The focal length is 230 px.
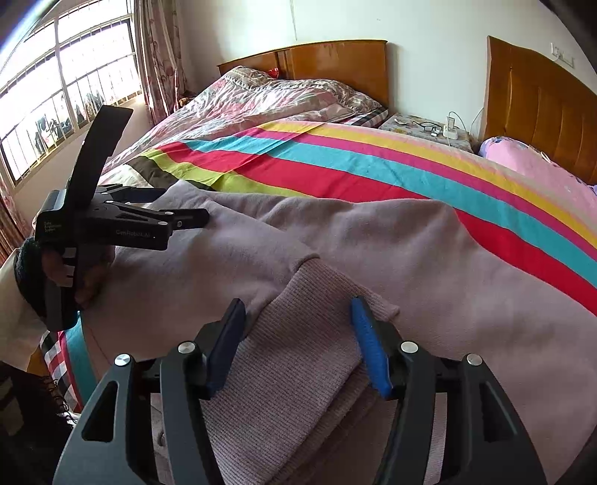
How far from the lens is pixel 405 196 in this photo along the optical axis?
231mm

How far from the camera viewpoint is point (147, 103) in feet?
4.920

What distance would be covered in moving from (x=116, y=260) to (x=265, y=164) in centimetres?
23.6

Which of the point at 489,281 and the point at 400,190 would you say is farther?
the point at 400,190

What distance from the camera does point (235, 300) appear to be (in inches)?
4.31

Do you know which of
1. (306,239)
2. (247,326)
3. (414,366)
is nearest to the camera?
(414,366)

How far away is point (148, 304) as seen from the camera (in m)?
0.147

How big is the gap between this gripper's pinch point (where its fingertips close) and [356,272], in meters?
0.052

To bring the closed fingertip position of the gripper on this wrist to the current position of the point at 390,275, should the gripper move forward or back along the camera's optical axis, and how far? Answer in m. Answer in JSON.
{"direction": "forward", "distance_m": 0.024}

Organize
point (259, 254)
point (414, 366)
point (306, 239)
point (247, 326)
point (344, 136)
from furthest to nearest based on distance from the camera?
point (344, 136), point (306, 239), point (259, 254), point (247, 326), point (414, 366)

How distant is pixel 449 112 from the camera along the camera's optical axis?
3.217 ft

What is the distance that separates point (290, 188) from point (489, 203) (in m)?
0.249

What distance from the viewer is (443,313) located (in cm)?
12.6

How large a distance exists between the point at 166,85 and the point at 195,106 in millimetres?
652

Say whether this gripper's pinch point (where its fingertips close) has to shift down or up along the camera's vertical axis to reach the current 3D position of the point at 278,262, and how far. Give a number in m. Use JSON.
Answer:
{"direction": "up", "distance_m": 0.027}

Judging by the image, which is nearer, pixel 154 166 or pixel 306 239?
pixel 306 239

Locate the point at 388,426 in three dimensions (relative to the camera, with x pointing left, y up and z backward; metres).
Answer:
(-0.046, -0.095, -0.087)

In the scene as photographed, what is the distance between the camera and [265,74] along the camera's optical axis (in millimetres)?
1350

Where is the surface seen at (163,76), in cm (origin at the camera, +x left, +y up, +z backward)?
(125.8, 156.4, -138.3)

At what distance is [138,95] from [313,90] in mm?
1775

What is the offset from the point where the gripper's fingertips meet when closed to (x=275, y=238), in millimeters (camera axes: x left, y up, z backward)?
(18, 42, -24)

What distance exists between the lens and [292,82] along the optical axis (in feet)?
4.028

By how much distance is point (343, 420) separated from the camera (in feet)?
0.307

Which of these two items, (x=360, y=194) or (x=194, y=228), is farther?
(x=360, y=194)

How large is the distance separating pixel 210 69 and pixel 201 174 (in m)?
2.240

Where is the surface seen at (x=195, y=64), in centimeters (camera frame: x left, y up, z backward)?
(111.2, 193.1, -167.4)

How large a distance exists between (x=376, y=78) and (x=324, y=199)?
1.387m
